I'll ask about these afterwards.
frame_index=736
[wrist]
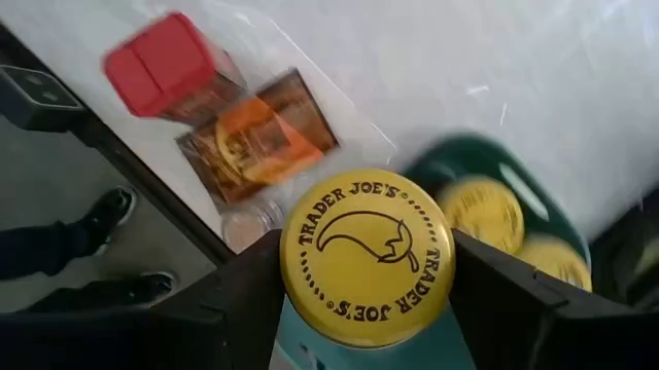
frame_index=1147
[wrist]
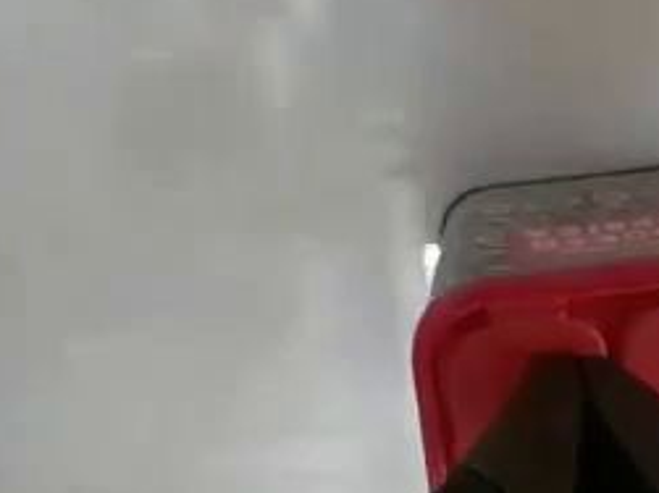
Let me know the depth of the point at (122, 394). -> 21.1 cm.
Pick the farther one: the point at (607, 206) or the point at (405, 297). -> The point at (405, 297).
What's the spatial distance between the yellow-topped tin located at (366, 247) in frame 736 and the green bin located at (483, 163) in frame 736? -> 16.2 cm.
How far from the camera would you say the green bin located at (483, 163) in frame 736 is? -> 22.4 cm.
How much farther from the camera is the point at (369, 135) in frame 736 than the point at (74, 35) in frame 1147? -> 10.8 cm.
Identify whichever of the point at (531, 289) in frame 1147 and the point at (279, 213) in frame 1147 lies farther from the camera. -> The point at (279, 213) in frame 1147.
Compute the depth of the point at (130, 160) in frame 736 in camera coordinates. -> 30.6 cm.
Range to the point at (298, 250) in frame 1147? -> 19.6 cm.
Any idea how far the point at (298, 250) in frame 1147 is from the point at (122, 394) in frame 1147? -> 5.4 cm.
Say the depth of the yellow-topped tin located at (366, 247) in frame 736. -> 9.3 cm.
